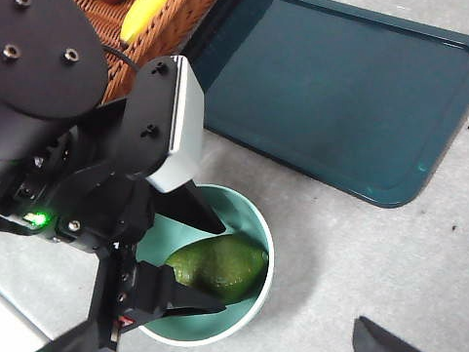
Shift the hand to face the banana: how much over and up or down? Move 8.8 cm left and 9.9 cm up to align with the banana.
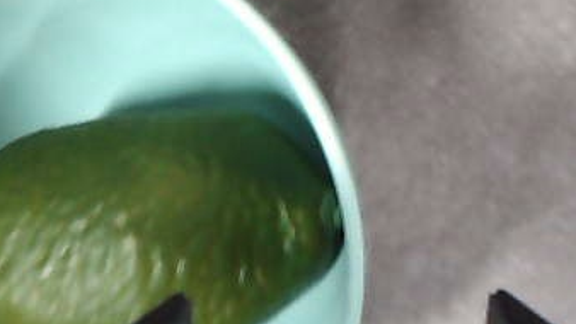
Shift the hand to face the teal bowl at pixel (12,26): how much over and up or down? Move 7.4 cm left and 3.2 cm up to align with the teal bowl.
